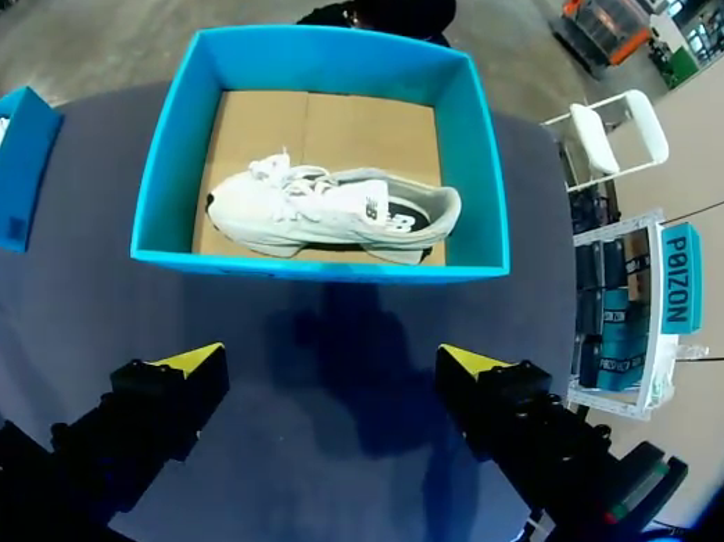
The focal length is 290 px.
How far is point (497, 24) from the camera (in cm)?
165.3
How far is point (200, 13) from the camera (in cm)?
136.9
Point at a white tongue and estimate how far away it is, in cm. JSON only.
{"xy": [364, 200], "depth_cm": 29.1}
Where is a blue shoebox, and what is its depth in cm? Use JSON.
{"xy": [333, 61], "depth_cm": 35.3}
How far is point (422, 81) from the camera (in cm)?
37.9
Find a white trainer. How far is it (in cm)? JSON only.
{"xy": [278, 207], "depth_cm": 29.9}
